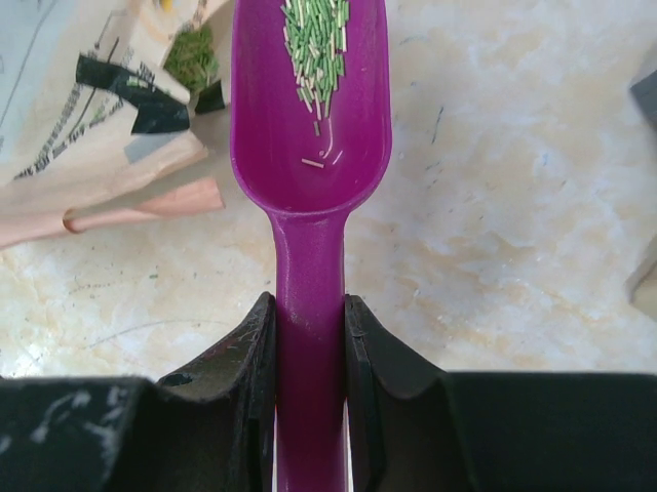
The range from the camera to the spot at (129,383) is 0.03m.
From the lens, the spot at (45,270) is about 0.28m away.
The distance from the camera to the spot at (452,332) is 0.24m.
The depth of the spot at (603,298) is 0.23m.
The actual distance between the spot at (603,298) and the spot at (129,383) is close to 0.26m.
